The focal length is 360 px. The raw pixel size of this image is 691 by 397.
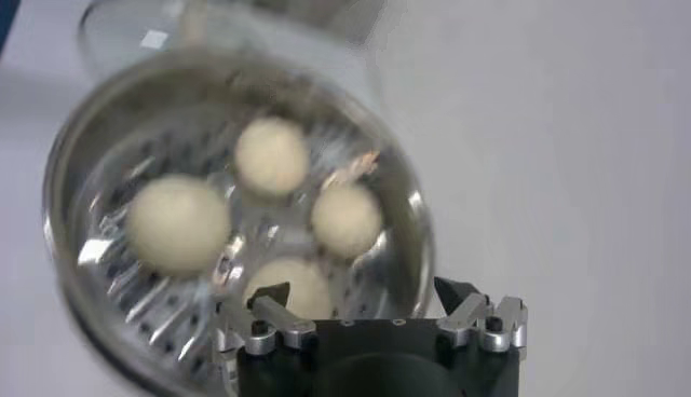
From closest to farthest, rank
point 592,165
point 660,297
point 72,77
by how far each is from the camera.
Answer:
1. point 660,297
2. point 592,165
3. point 72,77

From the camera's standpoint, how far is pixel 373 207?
350 mm

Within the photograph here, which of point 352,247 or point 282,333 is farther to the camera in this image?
point 352,247

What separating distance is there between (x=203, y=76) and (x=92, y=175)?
12.2 cm

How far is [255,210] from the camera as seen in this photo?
0.331m

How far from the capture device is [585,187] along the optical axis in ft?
1.393

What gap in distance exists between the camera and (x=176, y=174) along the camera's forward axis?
12.46 inches

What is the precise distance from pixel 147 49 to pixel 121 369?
512 millimetres

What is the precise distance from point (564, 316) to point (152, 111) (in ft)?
1.655

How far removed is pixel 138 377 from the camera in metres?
0.212

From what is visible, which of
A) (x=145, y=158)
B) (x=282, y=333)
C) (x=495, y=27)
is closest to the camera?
(x=282, y=333)

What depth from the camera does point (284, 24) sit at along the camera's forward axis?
736 millimetres

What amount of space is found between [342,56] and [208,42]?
287mm

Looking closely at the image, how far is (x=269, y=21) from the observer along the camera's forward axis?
0.716 metres

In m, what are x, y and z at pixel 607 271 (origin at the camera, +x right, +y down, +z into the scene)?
(0.294, 0.075, 0.400)

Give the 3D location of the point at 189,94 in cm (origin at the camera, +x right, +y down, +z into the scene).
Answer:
(-14.6, -10.2, 32.6)

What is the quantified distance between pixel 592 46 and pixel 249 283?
479 mm

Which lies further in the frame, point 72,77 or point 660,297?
point 72,77

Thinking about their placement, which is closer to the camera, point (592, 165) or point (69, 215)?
point (69, 215)

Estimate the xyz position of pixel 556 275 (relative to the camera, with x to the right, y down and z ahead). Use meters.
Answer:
(0.263, 0.089, 0.445)

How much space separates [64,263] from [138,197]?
73 mm

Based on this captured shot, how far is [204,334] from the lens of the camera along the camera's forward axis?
0.872 feet

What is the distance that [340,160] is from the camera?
39.3 cm
